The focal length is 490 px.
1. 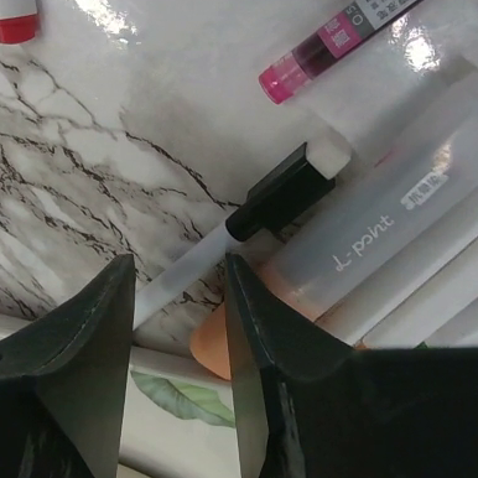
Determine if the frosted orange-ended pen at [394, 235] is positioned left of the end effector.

no

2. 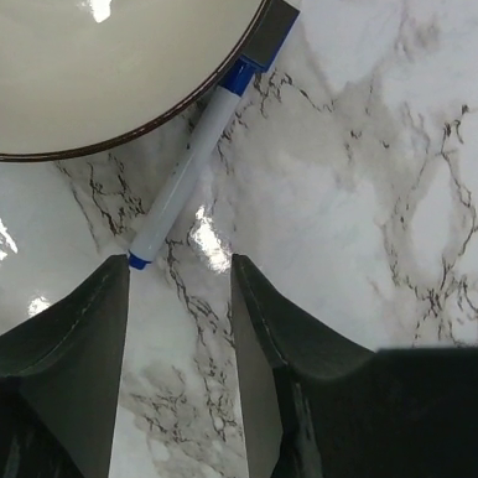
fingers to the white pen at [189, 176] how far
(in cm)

3.8 centimeters

